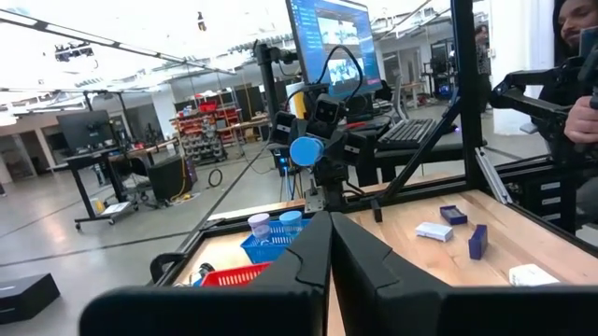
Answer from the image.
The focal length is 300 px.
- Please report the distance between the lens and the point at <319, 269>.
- I'd say 0.065 meters.
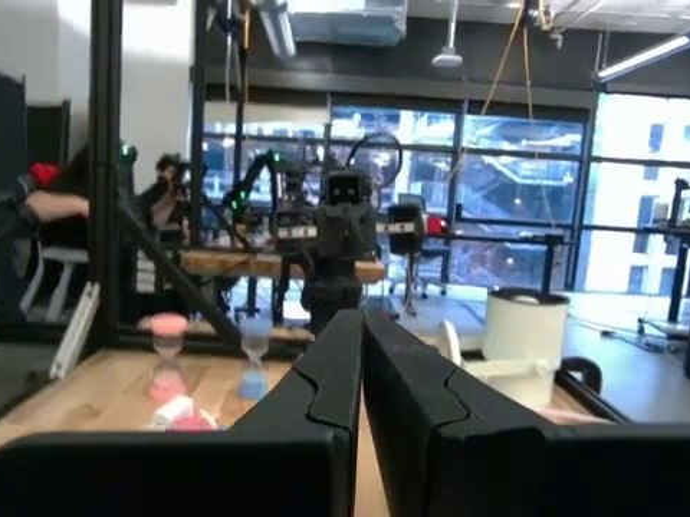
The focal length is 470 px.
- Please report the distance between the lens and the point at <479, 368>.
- I'd say 0.619 meters.
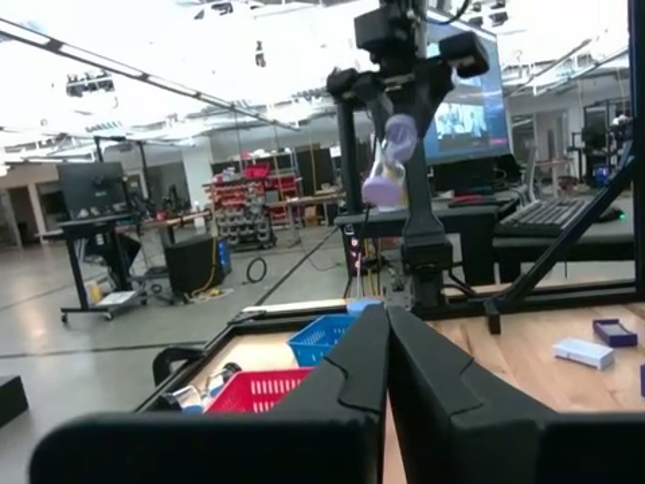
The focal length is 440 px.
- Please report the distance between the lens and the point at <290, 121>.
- I'd say 4.417 meters.
